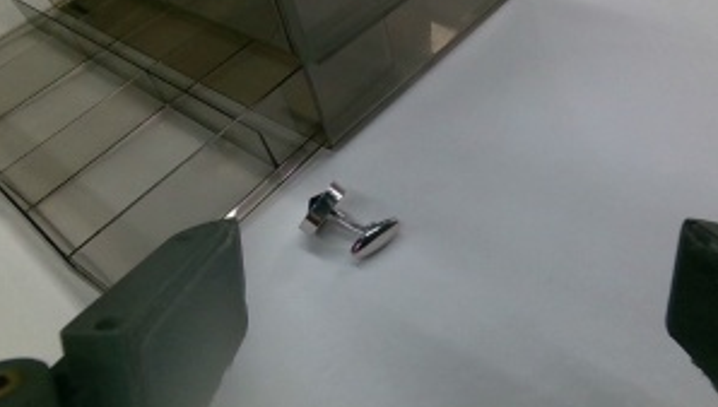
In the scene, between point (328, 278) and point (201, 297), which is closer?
point (201, 297)

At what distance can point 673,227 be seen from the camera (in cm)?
14.0

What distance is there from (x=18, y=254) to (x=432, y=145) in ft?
0.486

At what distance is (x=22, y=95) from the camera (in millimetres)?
261

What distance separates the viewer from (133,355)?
0.207 feet

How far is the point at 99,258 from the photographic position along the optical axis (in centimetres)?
18.0

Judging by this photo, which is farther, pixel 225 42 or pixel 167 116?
pixel 225 42

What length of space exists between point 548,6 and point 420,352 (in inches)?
6.58

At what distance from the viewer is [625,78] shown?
183mm

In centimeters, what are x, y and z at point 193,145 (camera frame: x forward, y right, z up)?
(20.8, -6.3, 2.2)

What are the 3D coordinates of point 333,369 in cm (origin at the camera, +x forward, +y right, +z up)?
(13.6, -0.6, -4.3)

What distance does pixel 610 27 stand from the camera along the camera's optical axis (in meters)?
0.204

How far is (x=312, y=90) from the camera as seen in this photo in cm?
16.9

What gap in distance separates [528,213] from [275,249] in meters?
0.079

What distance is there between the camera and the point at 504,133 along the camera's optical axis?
178 millimetres

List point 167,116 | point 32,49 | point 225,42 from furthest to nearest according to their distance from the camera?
1. point 32,49
2. point 225,42
3. point 167,116

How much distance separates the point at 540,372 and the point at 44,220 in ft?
0.583
